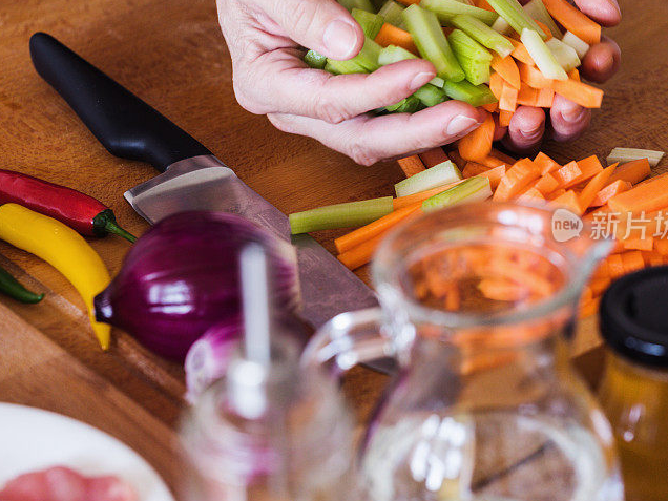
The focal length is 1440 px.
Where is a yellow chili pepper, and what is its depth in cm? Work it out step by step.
Location: (57, 253)
Edge pixels: (3, 204), (109, 326)
Apparent size = √((109 - 3)² + (326 - 204)²) = 162 px
Real size ≈ 8.2 cm
Depth = focal length · real size / apparent size = 1440 · 8.2 / 162 = 72.9 cm
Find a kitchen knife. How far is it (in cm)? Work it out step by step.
Location: (187, 174)
Edge pixels: (29, 45), (363, 307)
Apparent size = √((363 - 29)² + (307 - 45)²) = 424 px
Real size ≈ 22.8 cm
Depth = focal length · real size / apparent size = 1440 · 22.8 / 424 = 77.4 cm
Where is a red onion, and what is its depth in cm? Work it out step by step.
Location: (190, 280)
Edge pixels: (96, 314), (289, 245)
Apparent size = √((289 - 96)² + (314 - 245)²) = 205 px
Real size ≈ 9.1 cm
Depth = focal length · real size / apparent size = 1440 · 9.1 / 205 = 63.9 cm
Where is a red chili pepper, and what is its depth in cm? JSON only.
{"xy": [44, 200], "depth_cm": 76.4}
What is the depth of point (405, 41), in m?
0.787
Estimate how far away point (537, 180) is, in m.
0.759
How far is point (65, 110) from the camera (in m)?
0.859
